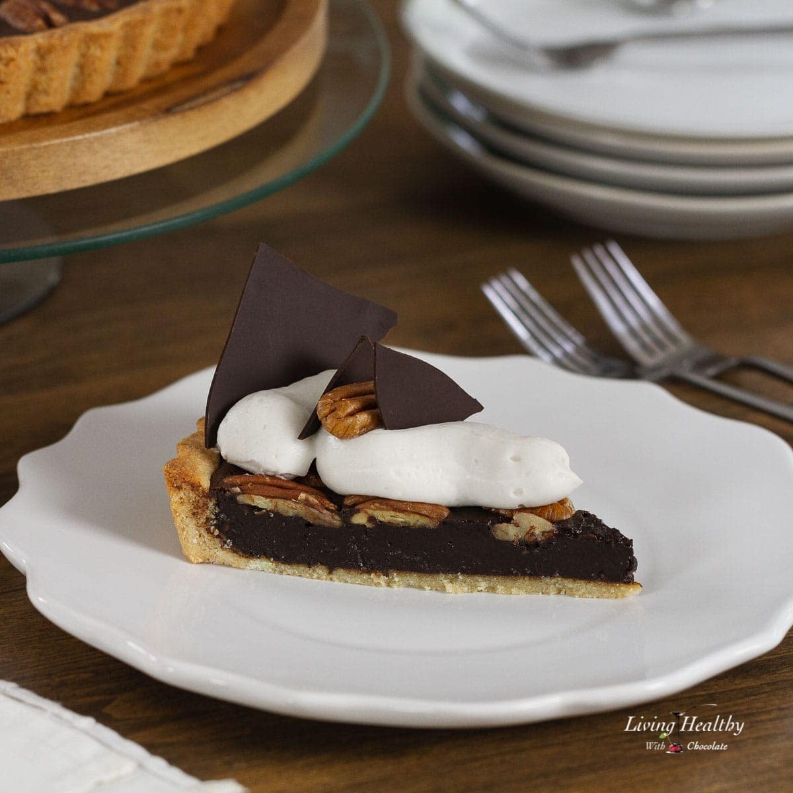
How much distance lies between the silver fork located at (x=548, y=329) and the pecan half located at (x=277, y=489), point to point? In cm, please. about 15.3 centimetres
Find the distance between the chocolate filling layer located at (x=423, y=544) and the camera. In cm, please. about 40.1 centimetres
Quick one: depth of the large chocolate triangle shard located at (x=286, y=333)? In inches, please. about 16.6 inches
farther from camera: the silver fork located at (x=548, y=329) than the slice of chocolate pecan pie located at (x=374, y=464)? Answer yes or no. yes
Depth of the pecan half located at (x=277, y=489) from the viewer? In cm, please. about 40.0 centimetres
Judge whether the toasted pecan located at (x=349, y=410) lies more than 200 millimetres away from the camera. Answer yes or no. yes
